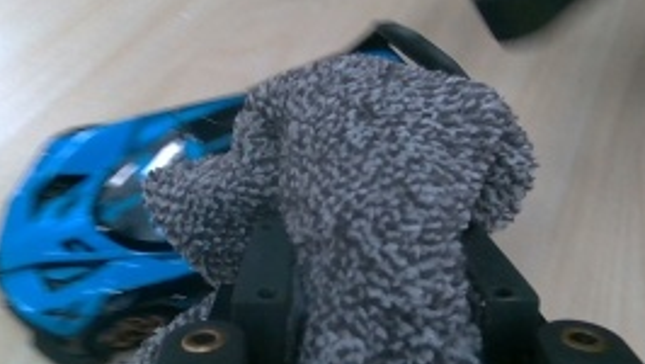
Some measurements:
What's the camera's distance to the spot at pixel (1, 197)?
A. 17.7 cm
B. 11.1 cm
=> A.
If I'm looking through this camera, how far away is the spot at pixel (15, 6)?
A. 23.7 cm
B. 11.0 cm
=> A.
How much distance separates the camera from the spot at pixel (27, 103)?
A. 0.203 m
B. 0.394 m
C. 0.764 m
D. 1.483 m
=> A.
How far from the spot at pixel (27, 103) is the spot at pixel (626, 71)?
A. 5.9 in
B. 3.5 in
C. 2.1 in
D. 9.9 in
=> D.
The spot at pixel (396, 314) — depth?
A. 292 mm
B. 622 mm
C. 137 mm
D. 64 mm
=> D.
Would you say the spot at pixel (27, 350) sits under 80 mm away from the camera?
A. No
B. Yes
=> A.
